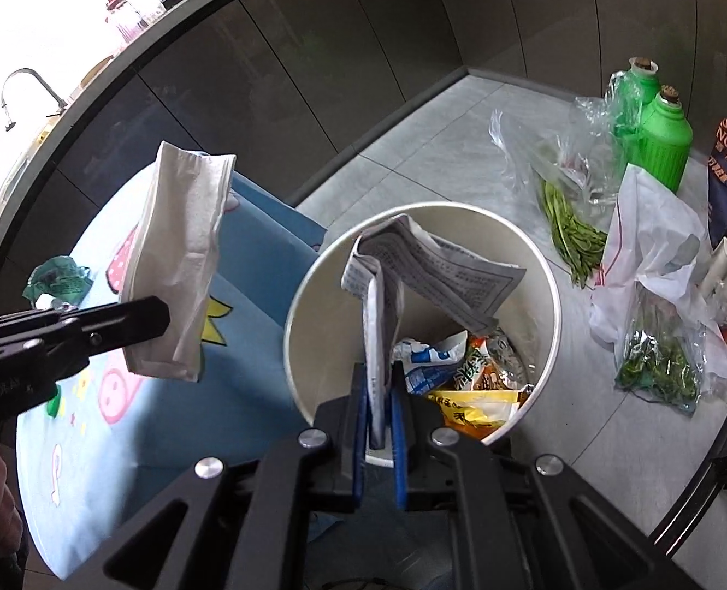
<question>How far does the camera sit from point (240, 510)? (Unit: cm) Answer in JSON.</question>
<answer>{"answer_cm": 6.6}</answer>
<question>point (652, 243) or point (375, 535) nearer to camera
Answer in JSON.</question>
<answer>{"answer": "point (652, 243)"}</answer>
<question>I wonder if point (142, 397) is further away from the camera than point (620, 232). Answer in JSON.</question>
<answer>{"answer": false}</answer>
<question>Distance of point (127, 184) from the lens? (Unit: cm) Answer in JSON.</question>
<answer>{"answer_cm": 42.4}</answer>
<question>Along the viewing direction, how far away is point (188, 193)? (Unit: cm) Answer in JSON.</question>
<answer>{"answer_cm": 15.5}</answer>
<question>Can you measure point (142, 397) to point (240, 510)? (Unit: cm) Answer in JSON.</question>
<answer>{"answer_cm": 13.3}</answer>
